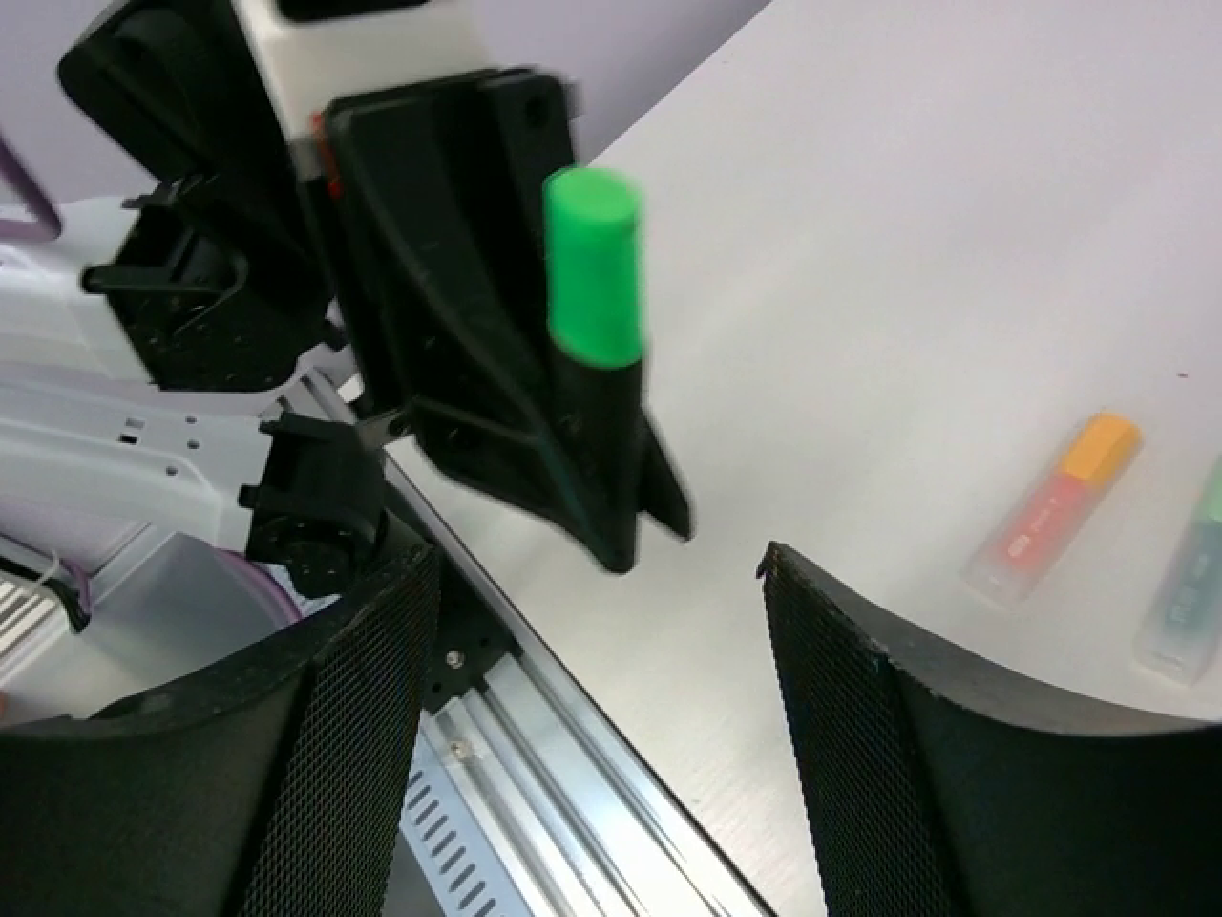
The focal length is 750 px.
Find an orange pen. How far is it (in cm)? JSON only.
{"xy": [1054, 507], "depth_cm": 36.6}
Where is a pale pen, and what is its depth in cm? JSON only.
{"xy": [1188, 583], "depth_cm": 33.0}
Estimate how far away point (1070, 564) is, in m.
0.363
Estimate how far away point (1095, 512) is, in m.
0.372
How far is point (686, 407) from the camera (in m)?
0.515
